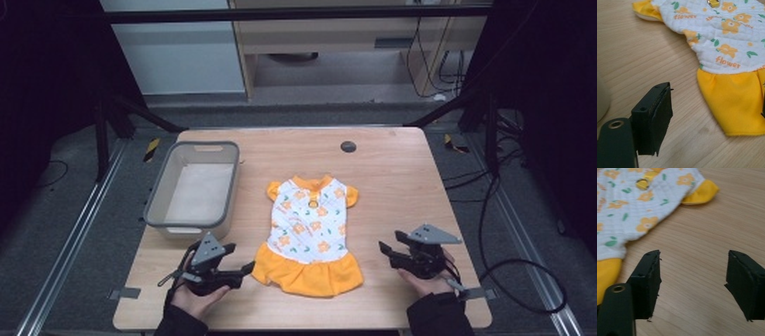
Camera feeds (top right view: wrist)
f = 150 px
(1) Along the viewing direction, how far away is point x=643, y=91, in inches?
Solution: 6.9 in
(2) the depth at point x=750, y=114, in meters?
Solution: 0.150 m
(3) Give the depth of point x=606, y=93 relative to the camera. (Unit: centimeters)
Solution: 15.9 cm
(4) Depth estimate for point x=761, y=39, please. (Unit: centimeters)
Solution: 20.6 cm
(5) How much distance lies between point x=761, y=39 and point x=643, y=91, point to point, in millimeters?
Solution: 176 mm
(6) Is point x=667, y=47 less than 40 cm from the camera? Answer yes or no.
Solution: yes
